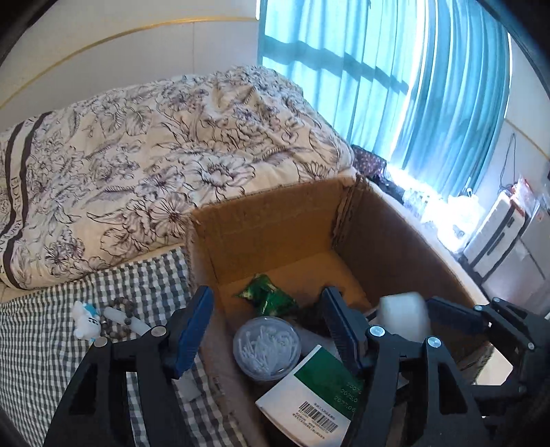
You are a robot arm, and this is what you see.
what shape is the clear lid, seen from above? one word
round
Camera distance of the green foil packet at pixel <267, 295> in millimetres? Just the number.
268
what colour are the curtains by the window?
light blue
What's the range from the camera to the open cardboard box at pixel <275, 226> in millimetres? Just the number.
262
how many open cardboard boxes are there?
There is one open cardboard box.
